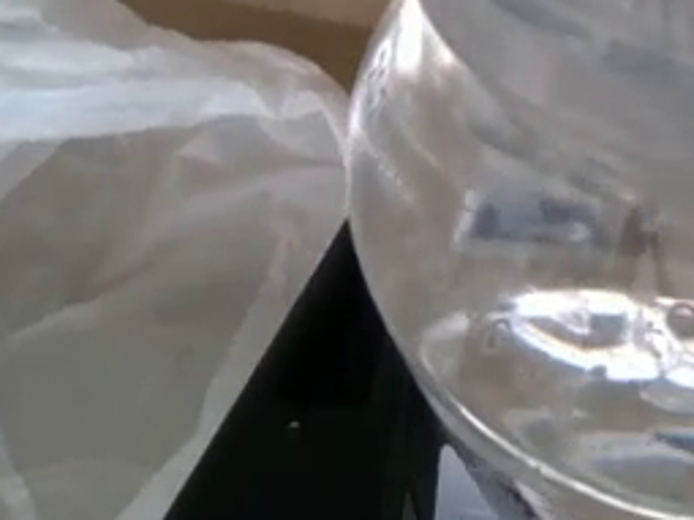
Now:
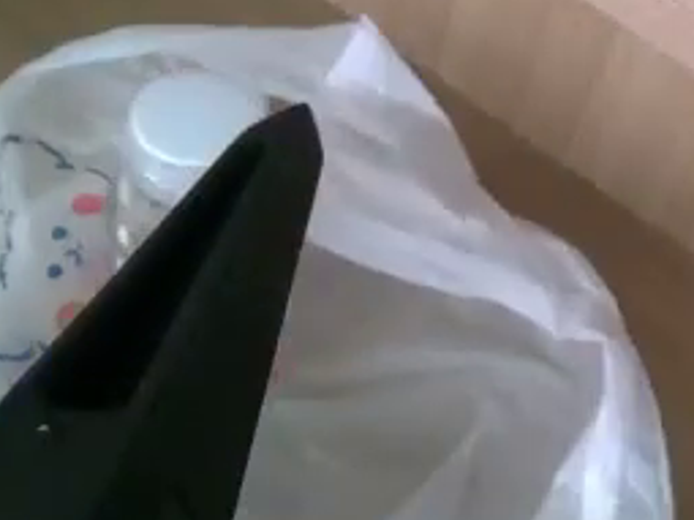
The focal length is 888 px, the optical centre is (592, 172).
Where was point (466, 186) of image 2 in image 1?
[129, 25]
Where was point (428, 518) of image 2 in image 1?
[251, 340]
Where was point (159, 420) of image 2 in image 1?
on the gripper
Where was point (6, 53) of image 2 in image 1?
out of view
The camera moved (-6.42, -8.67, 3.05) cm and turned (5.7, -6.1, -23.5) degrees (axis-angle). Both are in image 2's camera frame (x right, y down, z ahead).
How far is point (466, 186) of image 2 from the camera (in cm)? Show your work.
Match in image 1: (129, 25)
Lens distortion: small
Without the rotation = (129, 25) rotated by (-5.7, 6.1, 23.5) degrees = (321, -26)
Shift in y = -26 - 186 = -212 px
Pixels from centre = -26 - 172 = -198 px
Depth = (focal length * move down - pixels from centre * move ahead) / shift = (888 * (-8.67) - (-198) * 3.05) / (-212) = (-7698.96 - (-603.9)) / (-212) = -7095.06 / (-212) = 33.5 cm
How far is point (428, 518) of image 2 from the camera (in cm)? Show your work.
Match in image 1: (251, 340)
Lens distortion: small
Without the rotation = (251, 340) rotated by (-5.7, 6.1, 23.5) degrees = (294, 293)
Shift in y = 293 - 518 = -225 px
Pixels from centre = 293 - 172 = 121 px
Depth = (focal length * move down - pixels from centre * move ahead) / shift = (888 * (-8.67) - 121 * 3.05) / (-225) = (-7698.96 - 369.05) / (-225) = -8068.01 / (-225) = 35.9 cm
